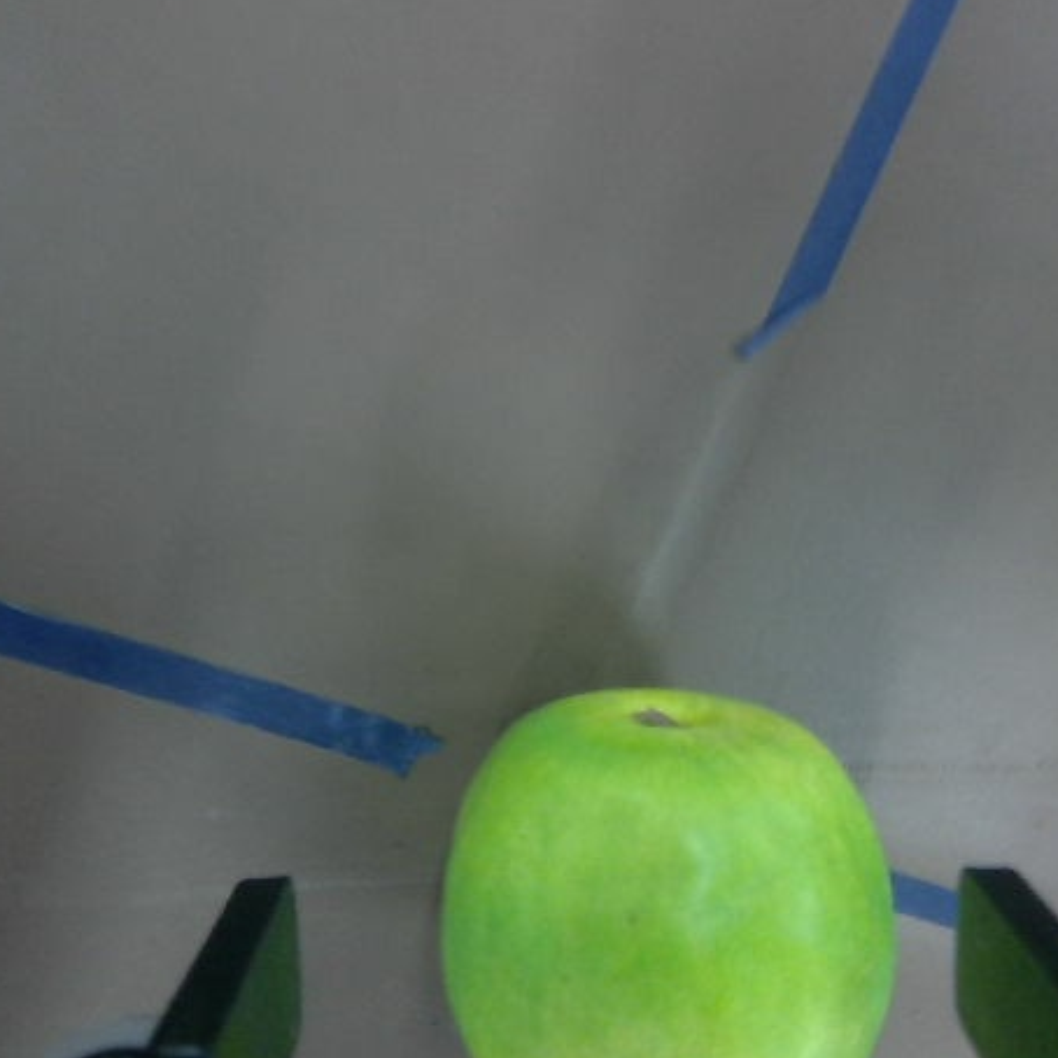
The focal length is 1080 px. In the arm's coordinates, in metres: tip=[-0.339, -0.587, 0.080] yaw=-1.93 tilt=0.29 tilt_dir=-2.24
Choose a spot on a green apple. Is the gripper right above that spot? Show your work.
Green apple: pixel (672, 886)
Spot straight below the gripper: (588, 847)
Gap right in the image: about 0.011 m
Gap up in the image: about -0.004 m
Image right, in the arm's axes = (cos(yaw), sin(yaw)) = (cos(-1.93), sin(-1.93)) = (-0.352, -0.936)
Image up, in the arm's axes = (-sin(yaw), cos(yaw)) = (0.936, -0.352)
Move = gap right * image right + gap up * image up = 0.011 * (-0.352, -0.936) + (-0.004) * (0.936, -0.352) = (-0.008, -0.009) m
New position = tip + move = (-0.339, -0.587) + (-0.008, -0.009) = (-0.347, -0.596) m
Distance to move = sqrt((-0.008)^2 + (-0.009)^2) = 0.012 m
Lined up (within 0.02 m)? 0.012 < 0.02, so yes
